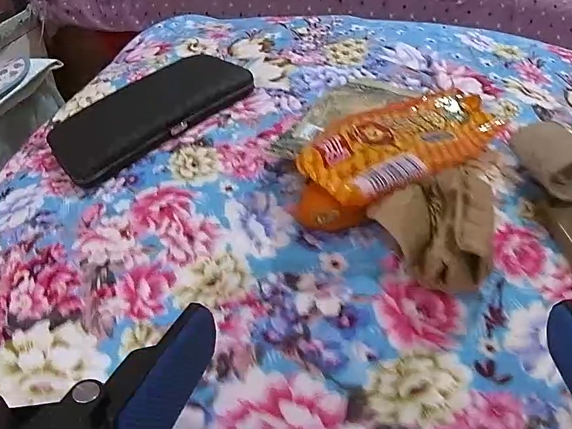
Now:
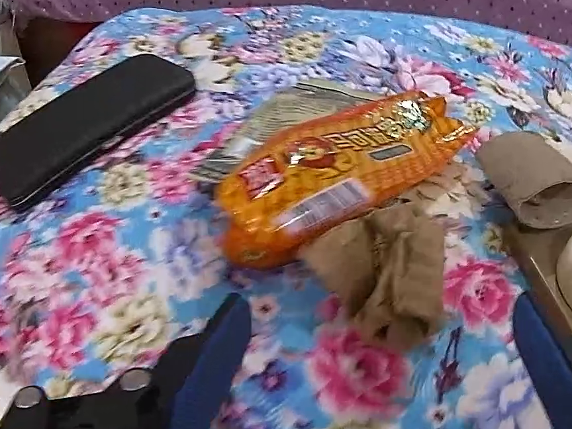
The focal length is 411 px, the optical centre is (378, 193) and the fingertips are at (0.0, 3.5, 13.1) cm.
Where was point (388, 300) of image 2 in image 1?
[450, 241]
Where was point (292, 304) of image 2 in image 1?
[359, 259]
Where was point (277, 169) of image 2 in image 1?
[346, 145]
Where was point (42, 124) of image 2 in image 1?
[102, 113]
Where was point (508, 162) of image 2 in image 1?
[536, 145]
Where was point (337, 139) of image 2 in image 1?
[393, 125]
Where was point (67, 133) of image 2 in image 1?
[133, 120]
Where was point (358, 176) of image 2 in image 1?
[414, 152]
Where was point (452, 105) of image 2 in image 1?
[485, 103]
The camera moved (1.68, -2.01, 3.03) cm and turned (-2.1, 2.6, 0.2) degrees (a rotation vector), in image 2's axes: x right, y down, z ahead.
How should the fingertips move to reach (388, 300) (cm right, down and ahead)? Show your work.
Same point in image 1: (450, 241)
Lens distortion: small
Without the rotation = (450, 241) rotated by (2.1, -2.6, -0.2) degrees = (431, 225)
Disparity in y = 225 - 300 = -75 px
Pixels from centre = 225 - 193 = 32 px
Depth = (focal length * move down - pixels from centre * move ahead) / disparity = (411 * (-2.01) - 32 * 3.03) / (-75) = (-826.11 - 96.96) / (-75) = -923.07 / (-75) = 12.3 cm
Right of the camera = (x - centre x) * depth / focal length = (388 - 378) * 12.3 / 411 = 0.3 cm
Down from the camera = (y - centre y) * depth / focal length = (300 - 193) * 12.3 / 411 = 3.2 cm
From the fingertips = (right, down, depth) - fingertips = (0.3, 3.2, 12.3) - (0.0, 3.5, 13.1) = (0.3, -0.3, -0.8) cm
Between the fingers? yes
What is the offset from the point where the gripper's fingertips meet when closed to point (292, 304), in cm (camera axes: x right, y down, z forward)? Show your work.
Same point in image 1: (359, 259)
Lens distortion: too large to triangulate
Estimated depth ~ 15.4 cm
Right of the camera ~ -3.4 cm
Down from the camera ~ 4.4 cm
From the fingertips = (right, down, depth) - fingertips = (-3.4, 4.4, 15.4) - (0.0, 3.5, 13.1) = (-3.4, 0.9, 2.3) cm
Between the fingers? no
